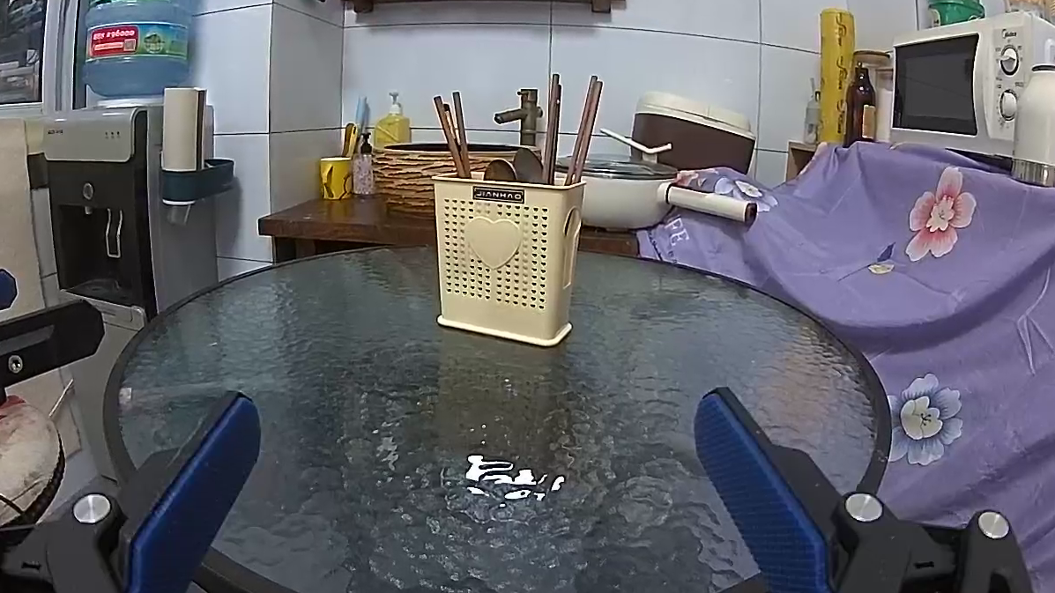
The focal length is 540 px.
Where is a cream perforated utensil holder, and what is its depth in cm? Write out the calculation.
Position in the image: (508, 240)
Edges: (503, 337), (509, 182)
Size in pixels = √((509 - 503)² + (337 - 182)²) = 155 px
Physical size ≈ 15.6 cm
Distance = focal length × physical size / size in pixels = 540 × 15.6 / 155 = 54.3 cm
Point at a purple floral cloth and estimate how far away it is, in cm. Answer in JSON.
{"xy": [924, 240], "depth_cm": 65.3}
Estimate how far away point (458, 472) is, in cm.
32.2
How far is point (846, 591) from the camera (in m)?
0.048
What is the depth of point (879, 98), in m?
0.963
